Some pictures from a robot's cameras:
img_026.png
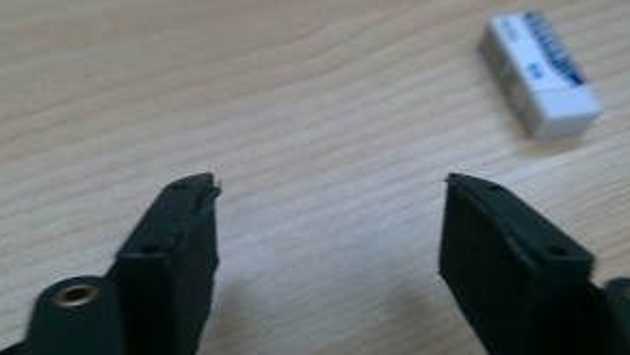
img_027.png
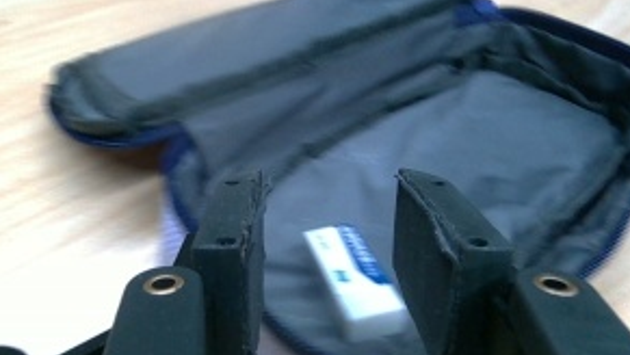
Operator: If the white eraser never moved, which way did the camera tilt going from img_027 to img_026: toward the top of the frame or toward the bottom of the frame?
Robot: Toward the bottom of the frame.
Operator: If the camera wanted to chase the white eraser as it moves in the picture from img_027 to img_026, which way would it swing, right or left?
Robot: Right.
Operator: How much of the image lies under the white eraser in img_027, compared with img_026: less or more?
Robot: Less.
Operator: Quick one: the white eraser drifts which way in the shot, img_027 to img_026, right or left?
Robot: Right.
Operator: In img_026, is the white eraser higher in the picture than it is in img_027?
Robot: Yes.
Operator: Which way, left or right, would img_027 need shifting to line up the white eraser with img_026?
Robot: Right.
